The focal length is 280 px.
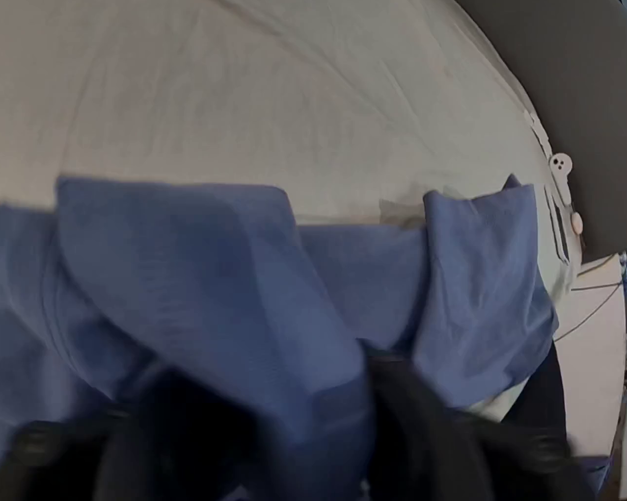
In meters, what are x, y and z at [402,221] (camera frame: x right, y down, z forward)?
(0.061, -0.019, 0.186)

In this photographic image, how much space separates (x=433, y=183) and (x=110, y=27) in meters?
0.270

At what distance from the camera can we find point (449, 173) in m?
0.233

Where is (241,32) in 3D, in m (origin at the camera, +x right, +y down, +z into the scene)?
(-0.050, -0.156, 0.154)

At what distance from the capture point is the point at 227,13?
15.2cm

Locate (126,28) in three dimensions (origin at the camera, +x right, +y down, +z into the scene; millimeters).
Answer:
(-121, -141, 112)

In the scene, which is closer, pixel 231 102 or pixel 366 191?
pixel 231 102

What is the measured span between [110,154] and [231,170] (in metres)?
0.062

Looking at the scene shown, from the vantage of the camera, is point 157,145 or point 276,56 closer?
point 157,145

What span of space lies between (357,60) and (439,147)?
0.112 metres

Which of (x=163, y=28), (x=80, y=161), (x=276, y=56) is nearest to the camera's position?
(x=80, y=161)

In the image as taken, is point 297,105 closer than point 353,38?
Yes

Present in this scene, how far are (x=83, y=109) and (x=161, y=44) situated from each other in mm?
67

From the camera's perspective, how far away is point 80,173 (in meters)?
0.095

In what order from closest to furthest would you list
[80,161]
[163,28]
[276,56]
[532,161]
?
[80,161] → [163,28] → [276,56] → [532,161]

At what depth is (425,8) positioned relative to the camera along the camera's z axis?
1.308ft

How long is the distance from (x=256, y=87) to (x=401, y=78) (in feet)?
0.560

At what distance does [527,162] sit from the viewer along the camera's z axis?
15.46 inches

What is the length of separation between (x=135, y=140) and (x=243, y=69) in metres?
0.085

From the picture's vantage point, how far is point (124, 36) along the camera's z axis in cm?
11.1

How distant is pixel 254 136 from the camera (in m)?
0.143

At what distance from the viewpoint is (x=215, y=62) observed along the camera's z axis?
0.140 metres

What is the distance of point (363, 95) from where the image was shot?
198 millimetres
